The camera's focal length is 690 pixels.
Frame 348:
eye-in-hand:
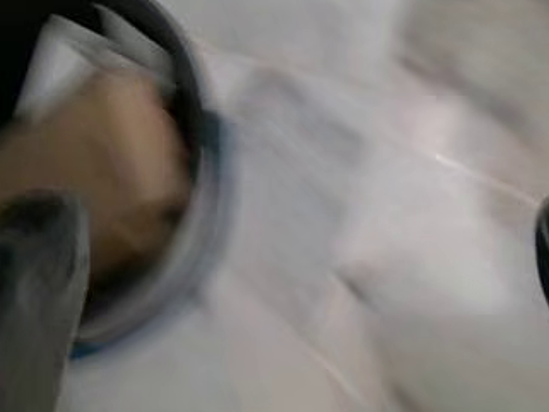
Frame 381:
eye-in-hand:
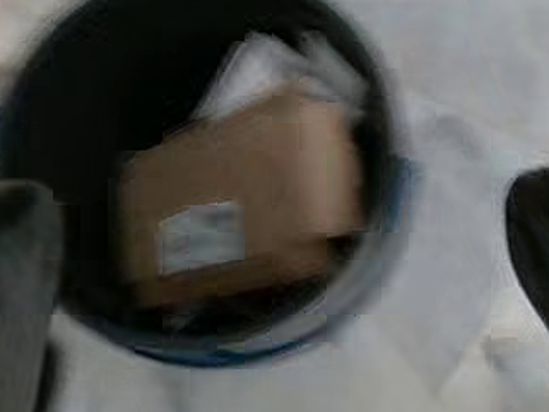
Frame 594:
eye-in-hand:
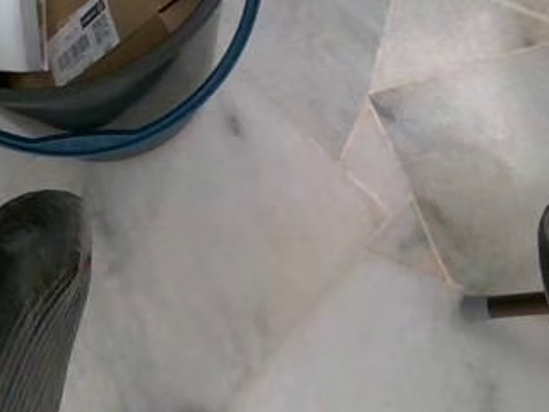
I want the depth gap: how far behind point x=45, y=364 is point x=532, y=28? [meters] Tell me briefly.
I'd say 0.702m.
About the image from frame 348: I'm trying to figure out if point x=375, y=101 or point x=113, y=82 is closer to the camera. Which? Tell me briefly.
I'd say point x=113, y=82.
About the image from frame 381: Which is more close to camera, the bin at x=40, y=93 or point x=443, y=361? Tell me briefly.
Closer: the bin at x=40, y=93
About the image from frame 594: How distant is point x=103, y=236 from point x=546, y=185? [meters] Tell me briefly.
0.462m or so.
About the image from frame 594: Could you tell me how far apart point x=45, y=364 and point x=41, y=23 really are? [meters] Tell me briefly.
About 0.600m apart.
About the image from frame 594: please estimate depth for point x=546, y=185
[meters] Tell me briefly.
That's 0.742m.
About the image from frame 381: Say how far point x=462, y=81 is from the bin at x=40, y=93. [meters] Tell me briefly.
Straight line: 0.512m.
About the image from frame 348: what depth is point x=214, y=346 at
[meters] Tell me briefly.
That's 0.708m.
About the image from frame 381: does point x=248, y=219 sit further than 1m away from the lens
nope
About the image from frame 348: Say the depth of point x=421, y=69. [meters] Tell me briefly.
Close to 0.838m.
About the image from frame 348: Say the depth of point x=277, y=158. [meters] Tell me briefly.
0.783m, roughly.
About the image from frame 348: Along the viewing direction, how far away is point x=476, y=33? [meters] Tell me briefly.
Looks like 0.856m.
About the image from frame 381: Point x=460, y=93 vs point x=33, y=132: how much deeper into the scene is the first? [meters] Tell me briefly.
0.302m.
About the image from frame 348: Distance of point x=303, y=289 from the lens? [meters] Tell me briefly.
The camera is 0.737m from point x=303, y=289.
